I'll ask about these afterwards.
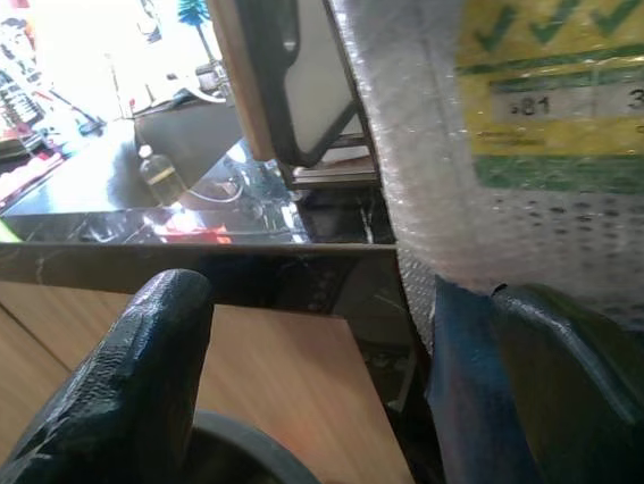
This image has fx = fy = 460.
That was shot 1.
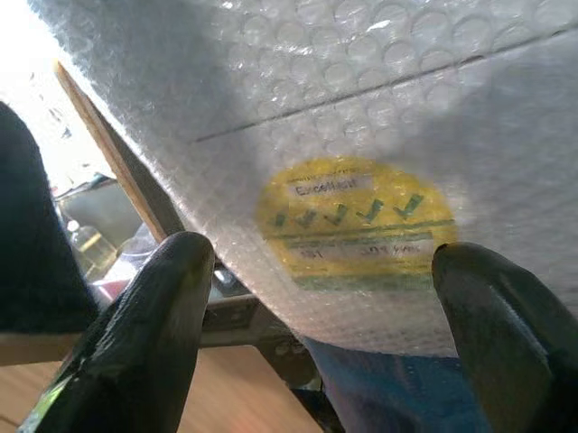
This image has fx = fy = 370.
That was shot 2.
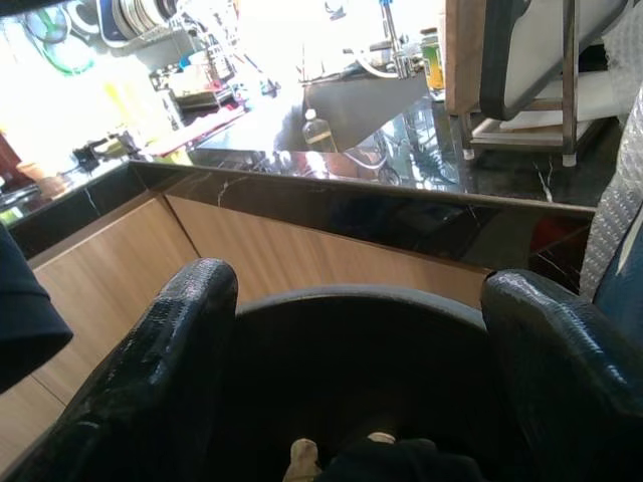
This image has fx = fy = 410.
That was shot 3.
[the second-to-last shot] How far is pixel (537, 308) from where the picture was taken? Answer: 0.065 m
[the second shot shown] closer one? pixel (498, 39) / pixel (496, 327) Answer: Pixel (496, 327)
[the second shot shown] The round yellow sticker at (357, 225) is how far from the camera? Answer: 0.145 m
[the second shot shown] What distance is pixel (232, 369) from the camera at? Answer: 0.514 m
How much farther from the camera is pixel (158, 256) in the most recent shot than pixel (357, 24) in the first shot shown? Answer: 1.146 m
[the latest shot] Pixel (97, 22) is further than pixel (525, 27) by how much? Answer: 1.190 m
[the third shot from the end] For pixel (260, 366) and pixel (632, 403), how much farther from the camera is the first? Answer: 0.540 m
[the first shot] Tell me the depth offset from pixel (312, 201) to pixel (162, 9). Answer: 0.548 m
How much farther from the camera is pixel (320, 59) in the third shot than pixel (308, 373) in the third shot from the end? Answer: 0.716 m
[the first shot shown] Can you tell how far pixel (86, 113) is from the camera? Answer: 1.322 m
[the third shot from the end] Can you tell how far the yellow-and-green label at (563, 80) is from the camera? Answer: 0.125 m
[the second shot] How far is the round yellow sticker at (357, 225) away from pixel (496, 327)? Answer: 0.078 m
